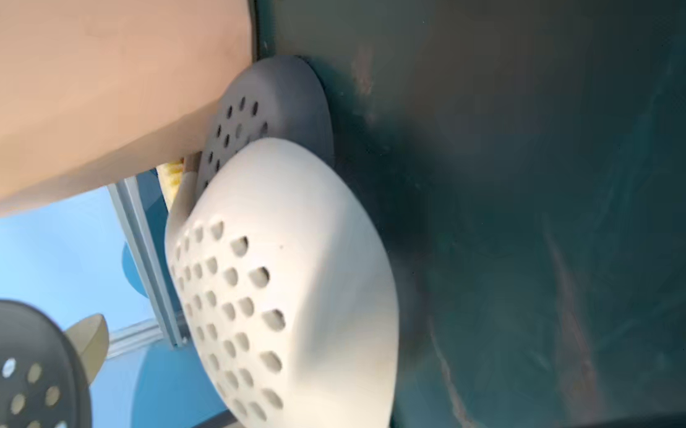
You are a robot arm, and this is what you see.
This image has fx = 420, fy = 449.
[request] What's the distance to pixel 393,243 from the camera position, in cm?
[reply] 13.1 centimetres
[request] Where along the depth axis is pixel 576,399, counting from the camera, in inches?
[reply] 3.1 inches
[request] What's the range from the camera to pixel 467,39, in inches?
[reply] 3.4 inches
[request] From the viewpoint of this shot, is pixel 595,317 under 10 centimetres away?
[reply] yes
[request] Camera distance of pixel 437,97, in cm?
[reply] 9.9 centimetres
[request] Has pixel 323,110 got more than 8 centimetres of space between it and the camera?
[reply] yes
